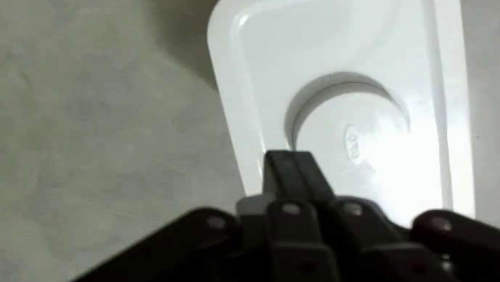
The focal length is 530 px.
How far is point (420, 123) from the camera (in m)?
0.256
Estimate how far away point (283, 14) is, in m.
0.240
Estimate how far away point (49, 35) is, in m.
0.419
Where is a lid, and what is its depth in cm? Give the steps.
Position in the image: (334, 34)
Edges: (223, 106), (466, 75)
Span in the image = √((466 − 223)² + (106 − 75)²) = 245 px
Physical span ≈ 11.1 cm
Distance = focal length × physical span / span in the image = 530 × 11.1 / 245 = 24.0 cm
